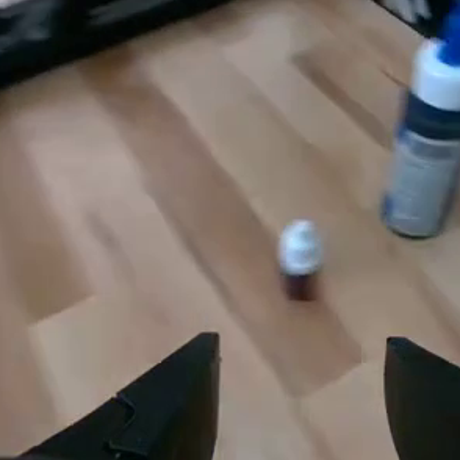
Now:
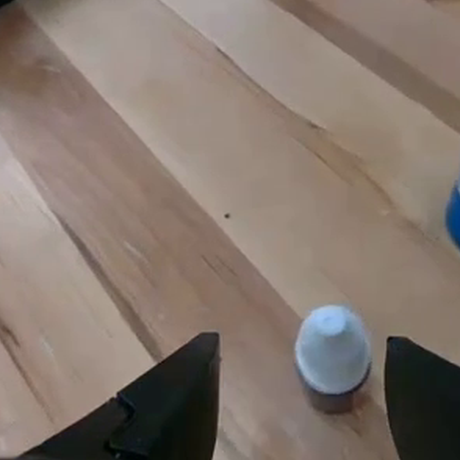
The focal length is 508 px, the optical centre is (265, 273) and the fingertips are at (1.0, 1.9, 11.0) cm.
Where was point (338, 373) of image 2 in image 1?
[304, 261]
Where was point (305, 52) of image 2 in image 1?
[314, 102]
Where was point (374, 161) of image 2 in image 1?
[345, 171]
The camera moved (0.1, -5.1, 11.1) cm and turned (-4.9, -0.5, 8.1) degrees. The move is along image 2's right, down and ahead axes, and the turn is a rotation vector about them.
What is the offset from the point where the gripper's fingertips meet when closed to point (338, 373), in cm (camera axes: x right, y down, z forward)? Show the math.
In image 1: (304, 261)
Lens distortion: small
With the camera's turn undone = (304, 261) rotated by (4.9, 0.5, -8.1) degrees = (304, 212)
Parallax in y = 212 - 373 = -161 px
Pixels from centre = 212 - 273 = -61 px
Depth = (focal length * move down - pixels from centre * move ahead) / parallax = (508 * (-5.1) - (-61) * 11.1) / (-161) = (-2590.8 - (-677.1)) / (-161) = -1913.7 / (-161) = 11.9 cm
Right of the camera = (x - centre x) * depth / focal length = (338 - 265) * 11.9 / 508 = 1.7 cm
Down from the camera = (y - centre y) * depth / focal length = (373 - 273) * 11.9 / 508 = 2.3 cm
From the fingertips = (right, down, depth) - fingertips = (1.7, 2.3, 11.9) - (1.0, 1.9, 11.0) = (0.7, 0.4, 0.9) cm
Would the fingertips close on that exact spot? maybe
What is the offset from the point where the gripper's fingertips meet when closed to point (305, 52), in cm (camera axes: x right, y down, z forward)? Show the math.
In image 1: (314, 102)
Lens distortion: small, but the parallax is too slight for a reliable depth
Estimated depth ~ 21.2 cm
Right of the camera = (x - centre x) * depth / focal length = (305 - 265) * 21.2 / 508 = 1.7 cm
Down from the camera = (y - centre y) * depth / focal length = (52 - 273) * 21.2 / 508 = -9.2 cm
From the fingertips = (right, down, depth) - fingertips = (1.7, -9.2, 21.2) - (1.0, 1.9, 11.0) = (0.7, -11.1, 10.2) cm
Would the fingertips close on that exact spot? no
